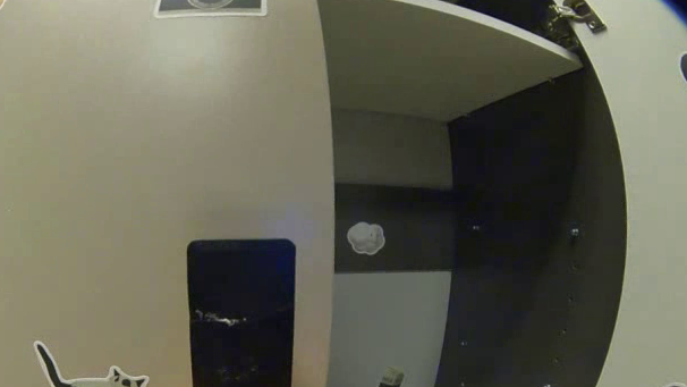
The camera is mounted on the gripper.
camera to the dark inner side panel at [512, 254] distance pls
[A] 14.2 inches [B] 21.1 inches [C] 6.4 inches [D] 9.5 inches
[A]

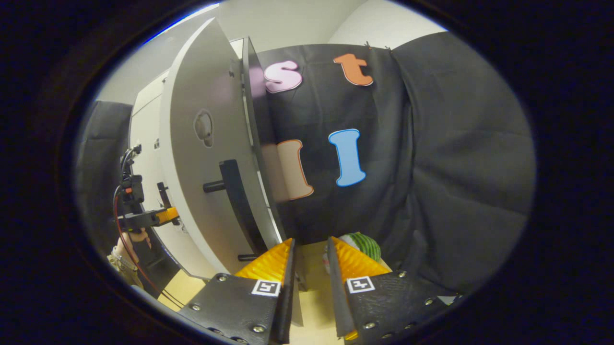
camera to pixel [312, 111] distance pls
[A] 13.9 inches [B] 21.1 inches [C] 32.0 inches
[B]

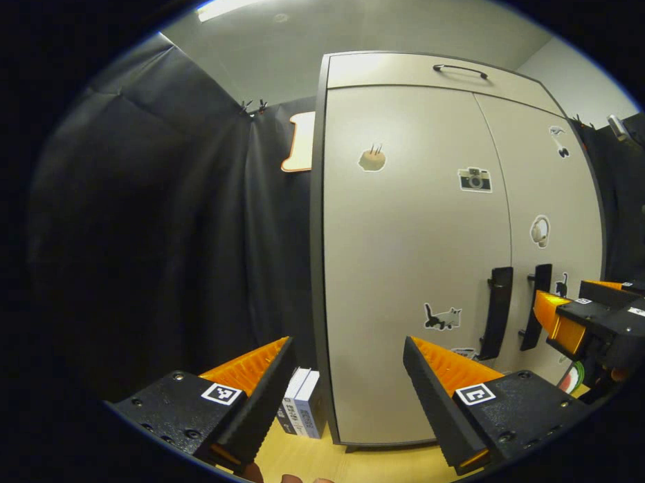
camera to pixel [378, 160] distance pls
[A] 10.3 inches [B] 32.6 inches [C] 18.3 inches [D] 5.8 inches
[A]

